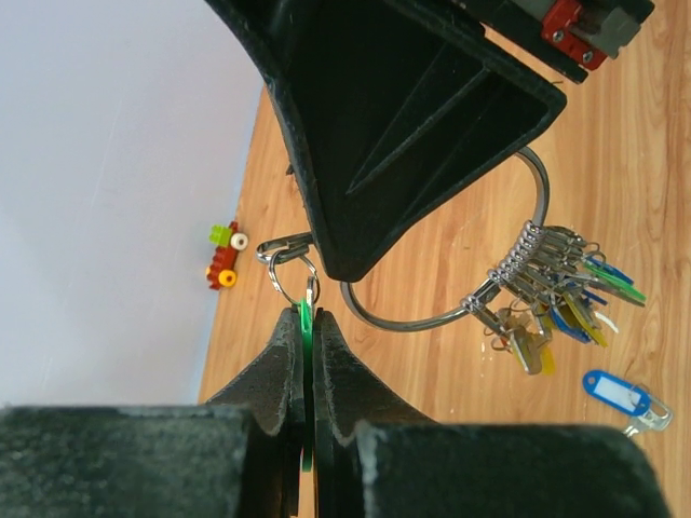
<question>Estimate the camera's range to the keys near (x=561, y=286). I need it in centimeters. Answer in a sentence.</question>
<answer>I'd estimate 18.5 centimeters.</answer>
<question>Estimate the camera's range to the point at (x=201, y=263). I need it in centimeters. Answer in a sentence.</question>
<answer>I'd estimate 79.5 centimeters.</answer>
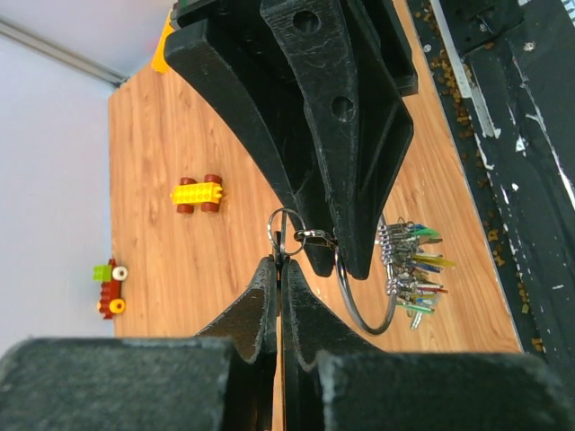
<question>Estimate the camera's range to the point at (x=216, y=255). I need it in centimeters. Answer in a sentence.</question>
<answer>I'd estimate 63.9 centimeters.</answer>
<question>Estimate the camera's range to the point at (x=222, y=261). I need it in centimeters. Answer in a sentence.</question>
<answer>I'd estimate 62.7 centimeters.</answer>
